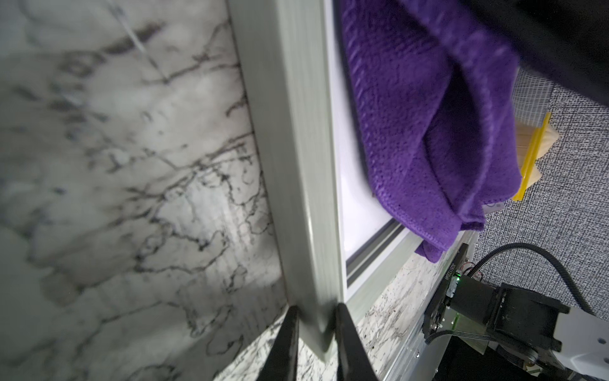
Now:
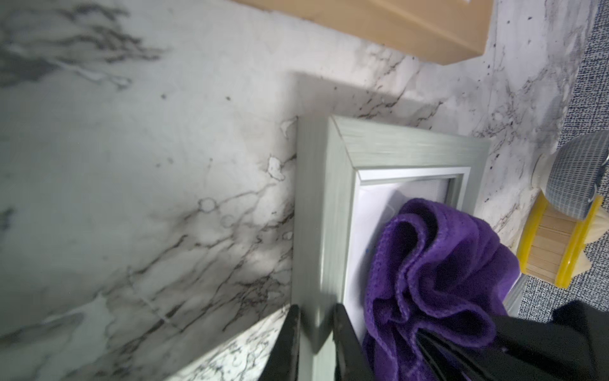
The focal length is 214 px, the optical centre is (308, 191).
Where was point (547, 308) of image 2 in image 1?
[501, 229]
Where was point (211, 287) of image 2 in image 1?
[205, 26]
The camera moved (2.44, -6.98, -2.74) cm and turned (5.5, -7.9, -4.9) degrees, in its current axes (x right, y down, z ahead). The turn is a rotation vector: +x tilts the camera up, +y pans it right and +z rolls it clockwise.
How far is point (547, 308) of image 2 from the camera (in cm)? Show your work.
Match in image 1: (501, 229)
Lens distortion: small, but non-square pixels can throw off triangulation
Depth by eye ≈ 56.3 cm
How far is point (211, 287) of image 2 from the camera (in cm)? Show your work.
Match in image 1: (205, 26)
Lens distortion: small, but non-square pixels can throw off triangulation
Depth by eye ≈ 8.5 cm
